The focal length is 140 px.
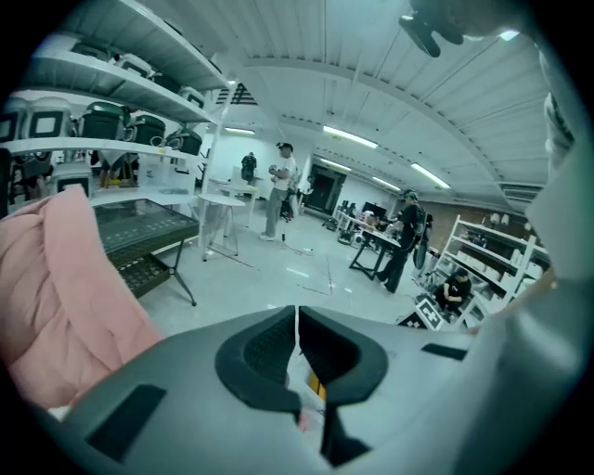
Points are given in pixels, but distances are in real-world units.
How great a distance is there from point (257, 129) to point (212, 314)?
18.424 ft

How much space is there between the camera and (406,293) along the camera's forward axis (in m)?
2.150

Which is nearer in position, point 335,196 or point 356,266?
point 356,266

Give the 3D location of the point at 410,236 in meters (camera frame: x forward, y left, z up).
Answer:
(1.934, -1.877, 0.023)

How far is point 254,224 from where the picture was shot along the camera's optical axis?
3237mm

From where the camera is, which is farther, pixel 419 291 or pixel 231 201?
pixel 419 291

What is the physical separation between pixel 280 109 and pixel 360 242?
448.1 centimetres

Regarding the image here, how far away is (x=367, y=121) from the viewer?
2.370m

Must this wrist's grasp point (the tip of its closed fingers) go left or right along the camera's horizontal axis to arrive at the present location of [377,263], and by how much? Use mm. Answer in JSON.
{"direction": "right", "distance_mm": 1452}

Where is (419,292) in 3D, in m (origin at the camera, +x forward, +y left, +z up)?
(2.333, -2.666, -1.194)

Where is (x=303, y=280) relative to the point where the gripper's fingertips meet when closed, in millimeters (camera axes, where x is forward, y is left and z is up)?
(1607, -88, -490)

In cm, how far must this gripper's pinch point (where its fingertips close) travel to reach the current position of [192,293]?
130.0

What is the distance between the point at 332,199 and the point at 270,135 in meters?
3.259

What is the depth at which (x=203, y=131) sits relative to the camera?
1342 millimetres

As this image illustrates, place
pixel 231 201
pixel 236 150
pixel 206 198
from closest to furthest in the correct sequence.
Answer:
1. pixel 206 198
2. pixel 231 201
3. pixel 236 150

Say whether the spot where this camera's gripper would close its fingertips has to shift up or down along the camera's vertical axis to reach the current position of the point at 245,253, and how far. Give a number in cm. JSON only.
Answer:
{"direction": "down", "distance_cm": 17.2}

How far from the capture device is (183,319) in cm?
74.0

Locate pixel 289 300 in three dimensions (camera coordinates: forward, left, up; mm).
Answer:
(1320, 71, -621)

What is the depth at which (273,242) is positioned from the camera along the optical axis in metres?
2.561

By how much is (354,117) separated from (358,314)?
3.712 meters

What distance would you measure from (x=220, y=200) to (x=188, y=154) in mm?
552

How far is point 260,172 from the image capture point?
466.0 cm

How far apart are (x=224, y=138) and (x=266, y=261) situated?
5.412m

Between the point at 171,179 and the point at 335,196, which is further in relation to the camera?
the point at 335,196

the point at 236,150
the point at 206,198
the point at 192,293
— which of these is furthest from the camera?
the point at 236,150

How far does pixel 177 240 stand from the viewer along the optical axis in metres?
0.563

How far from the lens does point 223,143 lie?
4463 mm
